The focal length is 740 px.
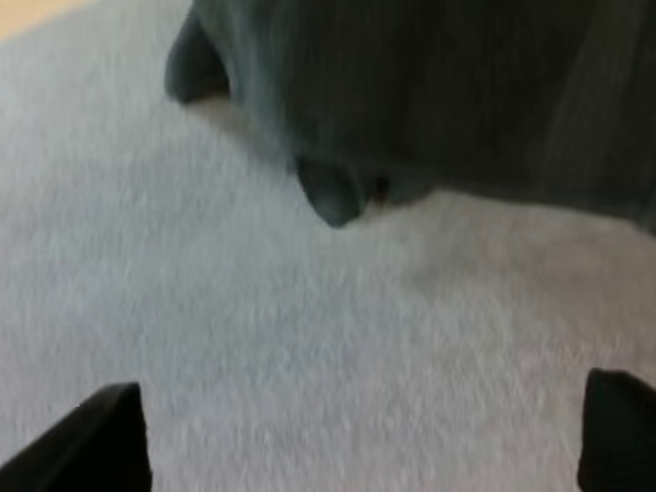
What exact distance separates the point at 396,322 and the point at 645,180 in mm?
136

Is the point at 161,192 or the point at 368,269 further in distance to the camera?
the point at 161,192

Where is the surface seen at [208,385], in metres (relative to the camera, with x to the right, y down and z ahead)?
(-0.067, 0.078, 0.419)

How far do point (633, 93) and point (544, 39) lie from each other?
5.0cm

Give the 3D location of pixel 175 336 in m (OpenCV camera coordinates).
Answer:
(-0.090, 0.053, 0.440)

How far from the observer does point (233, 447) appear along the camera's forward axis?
0.399 meters

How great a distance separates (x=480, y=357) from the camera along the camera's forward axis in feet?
1.171

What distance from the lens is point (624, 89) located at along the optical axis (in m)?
0.361

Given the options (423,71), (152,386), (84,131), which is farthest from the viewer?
(84,131)

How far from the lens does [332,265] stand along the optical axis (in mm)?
409

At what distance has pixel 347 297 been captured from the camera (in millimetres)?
399

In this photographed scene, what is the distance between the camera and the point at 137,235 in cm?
47.8

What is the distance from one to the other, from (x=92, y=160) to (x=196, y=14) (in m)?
0.166

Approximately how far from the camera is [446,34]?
0.347 metres

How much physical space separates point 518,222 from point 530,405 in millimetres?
90

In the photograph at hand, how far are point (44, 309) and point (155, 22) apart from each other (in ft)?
0.708

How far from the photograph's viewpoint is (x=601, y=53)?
0.364 meters

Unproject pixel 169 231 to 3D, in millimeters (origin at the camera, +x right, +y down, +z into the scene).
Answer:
(-100, -9, 468)

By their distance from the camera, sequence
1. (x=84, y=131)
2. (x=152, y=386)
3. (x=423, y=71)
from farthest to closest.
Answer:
(x=84, y=131), (x=152, y=386), (x=423, y=71)

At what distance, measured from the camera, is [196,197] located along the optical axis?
46.7 cm

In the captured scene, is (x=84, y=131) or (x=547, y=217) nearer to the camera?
(x=547, y=217)

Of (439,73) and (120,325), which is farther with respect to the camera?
(120,325)

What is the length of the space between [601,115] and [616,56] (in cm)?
2.9
